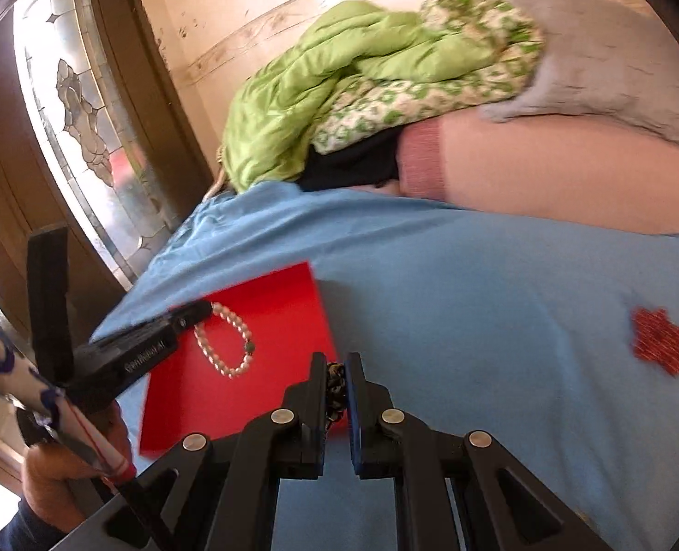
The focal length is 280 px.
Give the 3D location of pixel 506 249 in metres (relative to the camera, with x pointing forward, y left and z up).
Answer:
(0.358, -0.241, 0.039)

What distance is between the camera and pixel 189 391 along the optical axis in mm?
290

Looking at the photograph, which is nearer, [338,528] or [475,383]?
[338,528]

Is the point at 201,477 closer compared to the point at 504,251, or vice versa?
the point at 201,477

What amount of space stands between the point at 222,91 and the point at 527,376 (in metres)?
1.24

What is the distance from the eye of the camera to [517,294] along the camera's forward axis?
0.29 metres

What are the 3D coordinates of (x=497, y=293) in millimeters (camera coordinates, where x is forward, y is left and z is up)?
(303, -191, -20)

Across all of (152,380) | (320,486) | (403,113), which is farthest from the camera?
(403,113)

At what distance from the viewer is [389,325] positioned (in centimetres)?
31.4

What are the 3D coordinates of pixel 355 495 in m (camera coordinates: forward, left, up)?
(0.177, -0.015, -0.177)

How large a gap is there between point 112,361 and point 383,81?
648mm

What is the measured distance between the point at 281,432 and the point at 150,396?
1.036ft

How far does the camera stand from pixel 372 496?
174 millimetres

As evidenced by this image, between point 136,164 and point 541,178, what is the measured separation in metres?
1.20

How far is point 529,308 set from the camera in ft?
0.89

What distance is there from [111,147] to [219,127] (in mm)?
480

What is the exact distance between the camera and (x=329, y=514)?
0.17 meters

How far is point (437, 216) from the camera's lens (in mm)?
466

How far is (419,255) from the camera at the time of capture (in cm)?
39.6

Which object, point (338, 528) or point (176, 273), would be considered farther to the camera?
point (176, 273)

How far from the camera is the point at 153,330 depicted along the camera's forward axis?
0.14 m

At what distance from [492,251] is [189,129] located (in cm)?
116.9

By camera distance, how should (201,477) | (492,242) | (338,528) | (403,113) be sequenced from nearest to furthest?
(201,477)
(338,528)
(492,242)
(403,113)
